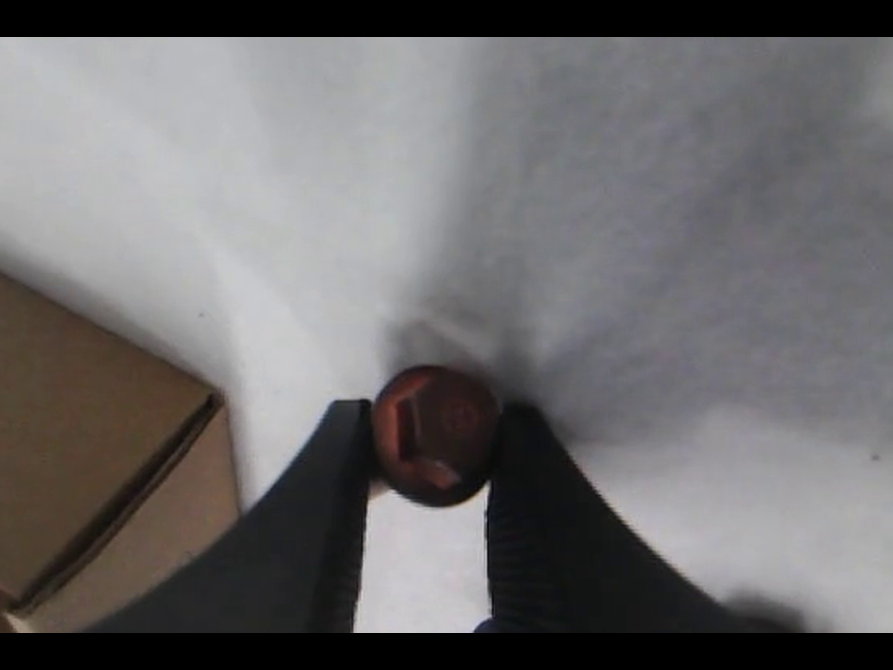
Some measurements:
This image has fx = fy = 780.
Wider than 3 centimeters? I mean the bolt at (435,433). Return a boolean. false
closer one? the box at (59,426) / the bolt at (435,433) bolt
